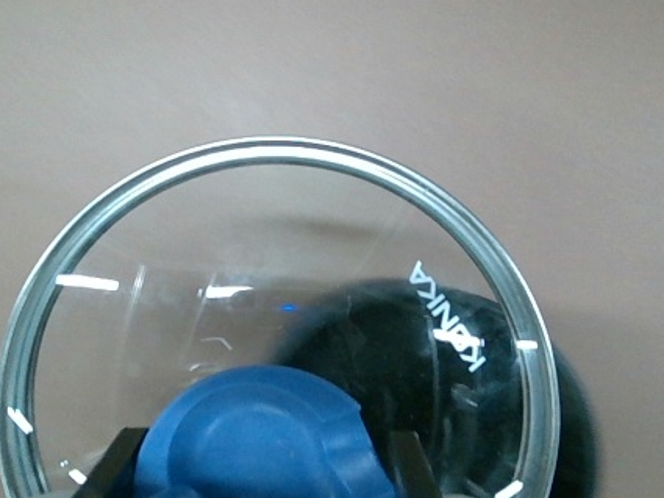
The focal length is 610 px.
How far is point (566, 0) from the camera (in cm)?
34.6
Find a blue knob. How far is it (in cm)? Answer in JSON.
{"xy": [261, 475], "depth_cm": 13.5}
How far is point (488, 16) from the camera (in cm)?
34.7
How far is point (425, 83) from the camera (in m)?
0.348
